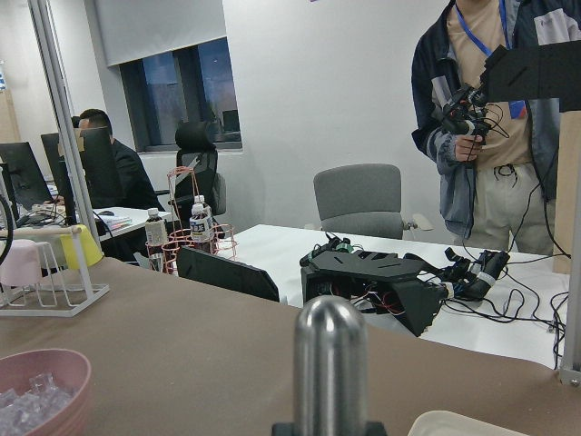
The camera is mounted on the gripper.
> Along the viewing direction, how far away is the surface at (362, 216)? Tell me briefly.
The estimated depth of the surface at (362, 216) from the camera is 210.7 cm.
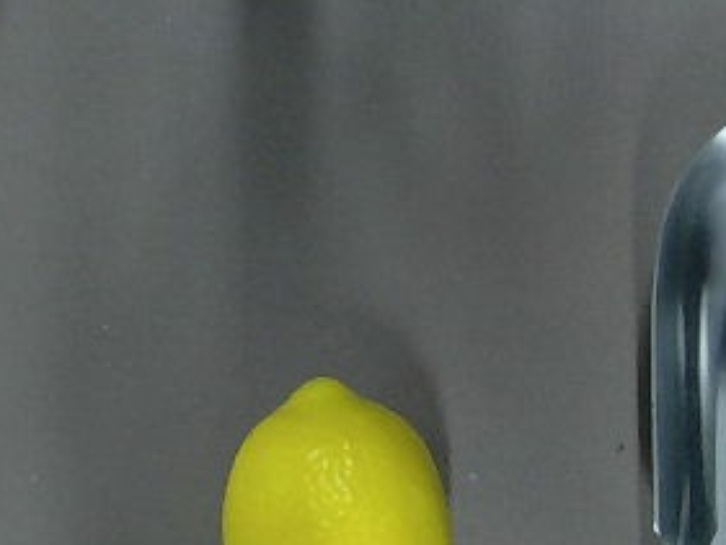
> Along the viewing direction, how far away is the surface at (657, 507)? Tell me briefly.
The estimated depth of the surface at (657, 507) from the camera is 35.8 cm.
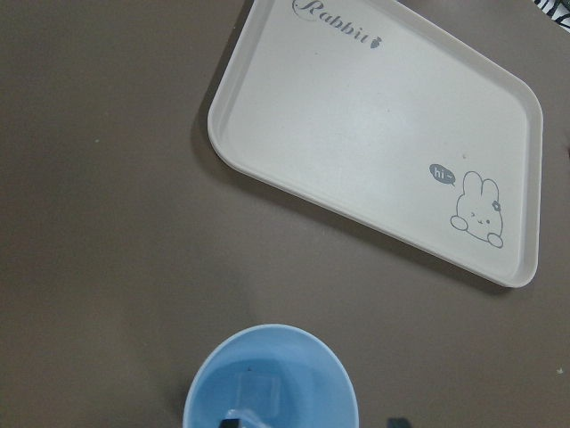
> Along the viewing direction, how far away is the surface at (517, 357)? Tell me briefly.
The estimated depth of the surface at (517, 357) from the camera is 34.2 cm.
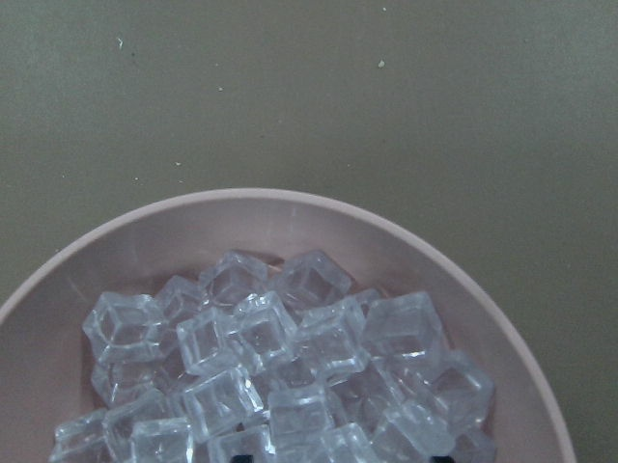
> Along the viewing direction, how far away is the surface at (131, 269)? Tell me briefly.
The estimated depth of the surface at (131, 269) from the camera is 17.3 cm.
